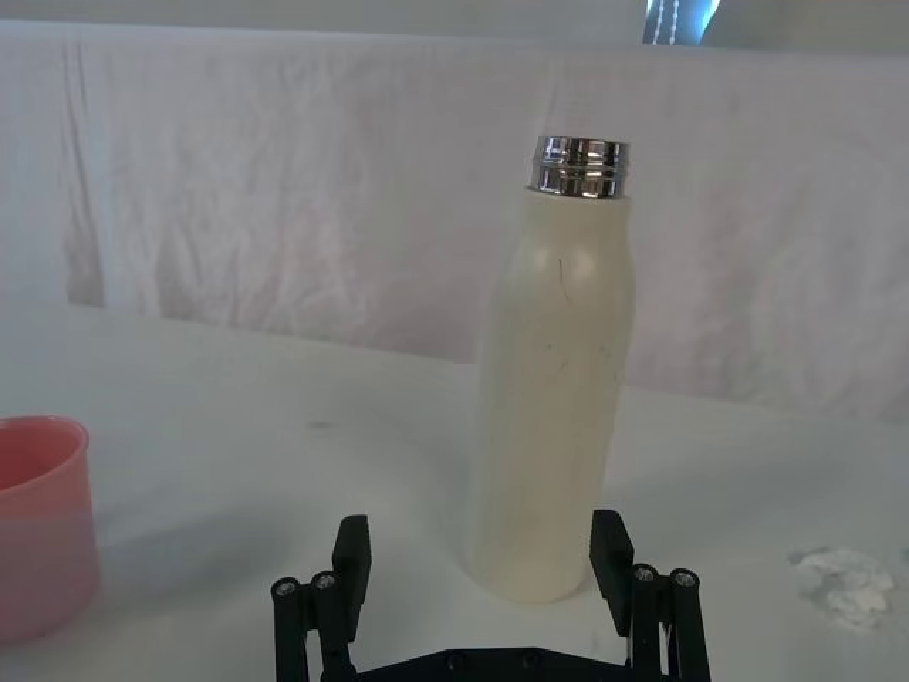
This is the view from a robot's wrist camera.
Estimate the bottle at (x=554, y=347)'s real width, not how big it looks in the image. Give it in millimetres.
65 millimetres

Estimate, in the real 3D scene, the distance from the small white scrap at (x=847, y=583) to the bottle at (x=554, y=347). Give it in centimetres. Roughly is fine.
24 centimetres

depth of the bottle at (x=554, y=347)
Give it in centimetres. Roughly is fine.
23 centimetres

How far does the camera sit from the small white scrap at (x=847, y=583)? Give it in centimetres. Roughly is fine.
31 centimetres

